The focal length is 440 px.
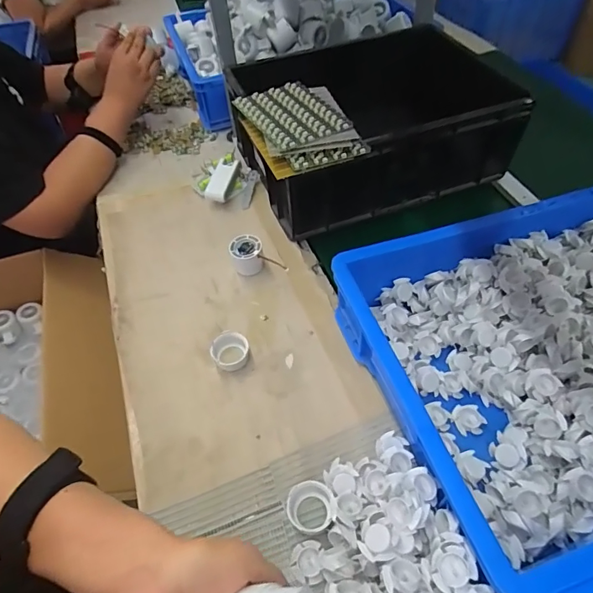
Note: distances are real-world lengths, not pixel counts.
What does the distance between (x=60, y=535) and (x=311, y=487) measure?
305 mm

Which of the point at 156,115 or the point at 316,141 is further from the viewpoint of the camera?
the point at 156,115

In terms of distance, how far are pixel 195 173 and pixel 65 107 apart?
1.588ft

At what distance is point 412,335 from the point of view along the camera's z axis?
63.0 centimetres

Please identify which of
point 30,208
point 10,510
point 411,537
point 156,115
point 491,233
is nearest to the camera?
point 10,510

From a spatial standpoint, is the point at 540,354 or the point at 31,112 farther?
the point at 31,112

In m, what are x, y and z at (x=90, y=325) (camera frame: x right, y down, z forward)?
(-0.478, 0.068, 1.034)

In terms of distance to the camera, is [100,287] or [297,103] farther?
[100,287]

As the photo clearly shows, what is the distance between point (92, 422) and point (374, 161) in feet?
2.866

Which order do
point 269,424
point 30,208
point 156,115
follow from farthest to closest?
point 156,115 → point 30,208 → point 269,424

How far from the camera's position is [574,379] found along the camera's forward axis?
55.4 cm

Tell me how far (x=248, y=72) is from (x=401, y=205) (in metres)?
0.401

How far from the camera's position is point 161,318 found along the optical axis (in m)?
0.698

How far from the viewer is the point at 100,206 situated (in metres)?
0.873

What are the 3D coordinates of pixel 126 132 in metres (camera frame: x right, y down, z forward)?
(-0.388, -0.375, 1.016)

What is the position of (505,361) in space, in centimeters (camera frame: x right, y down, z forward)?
(27.2, 8.5, 57.8)

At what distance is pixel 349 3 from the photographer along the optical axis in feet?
3.564

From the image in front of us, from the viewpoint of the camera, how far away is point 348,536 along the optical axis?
47.2 cm

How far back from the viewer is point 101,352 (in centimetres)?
105.4

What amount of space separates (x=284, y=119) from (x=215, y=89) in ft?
1.165

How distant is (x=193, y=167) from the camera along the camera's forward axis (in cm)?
93.1

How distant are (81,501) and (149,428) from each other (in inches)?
12.15

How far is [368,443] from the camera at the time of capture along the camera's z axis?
1.848 ft
